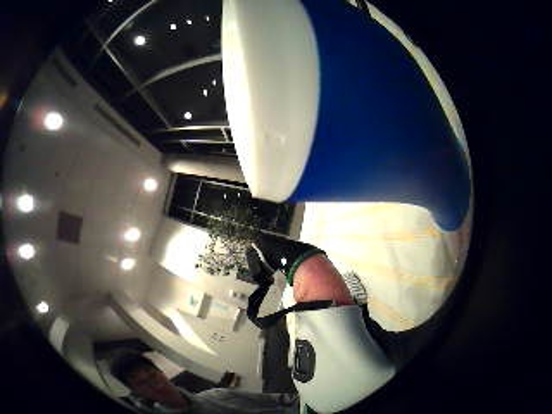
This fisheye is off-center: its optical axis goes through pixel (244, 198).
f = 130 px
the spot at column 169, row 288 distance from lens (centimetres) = 289.6
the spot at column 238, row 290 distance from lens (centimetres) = 273.0
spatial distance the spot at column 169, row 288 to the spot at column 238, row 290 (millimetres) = 1961
